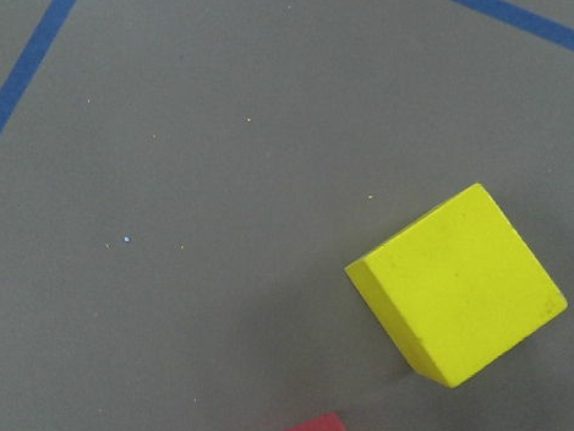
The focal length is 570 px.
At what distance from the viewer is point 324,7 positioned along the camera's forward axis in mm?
256

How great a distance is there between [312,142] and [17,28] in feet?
0.47

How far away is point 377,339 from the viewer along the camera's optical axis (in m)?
0.23

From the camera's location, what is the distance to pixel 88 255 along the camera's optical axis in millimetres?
238

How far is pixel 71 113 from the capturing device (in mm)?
247

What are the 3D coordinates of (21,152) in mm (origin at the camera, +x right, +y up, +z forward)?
(-116, 28, 244)

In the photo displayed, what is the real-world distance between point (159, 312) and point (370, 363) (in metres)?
0.09

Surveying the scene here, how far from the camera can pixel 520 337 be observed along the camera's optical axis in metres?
0.19

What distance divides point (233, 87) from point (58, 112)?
0.256 ft

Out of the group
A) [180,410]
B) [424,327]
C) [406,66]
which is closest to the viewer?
[424,327]

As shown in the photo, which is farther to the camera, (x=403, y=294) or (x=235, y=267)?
(x=235, y=267)

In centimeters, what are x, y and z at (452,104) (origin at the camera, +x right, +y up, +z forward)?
(7.2, 4.9, 25.0)

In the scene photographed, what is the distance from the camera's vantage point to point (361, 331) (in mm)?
236

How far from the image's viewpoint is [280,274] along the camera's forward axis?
0.24 meters

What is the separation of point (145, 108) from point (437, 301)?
0.484 feet

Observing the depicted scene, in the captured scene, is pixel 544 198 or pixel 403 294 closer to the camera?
pixel 403 294

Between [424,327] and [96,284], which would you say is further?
[96,284]

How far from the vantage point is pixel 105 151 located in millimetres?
245

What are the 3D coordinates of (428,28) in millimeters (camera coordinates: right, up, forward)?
(64, 84, 255)

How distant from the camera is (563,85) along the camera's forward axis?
0.25 metres

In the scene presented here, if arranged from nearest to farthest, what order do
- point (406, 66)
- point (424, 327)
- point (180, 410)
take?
point (424, 327), point (180, 410), point (406, 66)

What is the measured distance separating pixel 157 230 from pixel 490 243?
0.13 meters
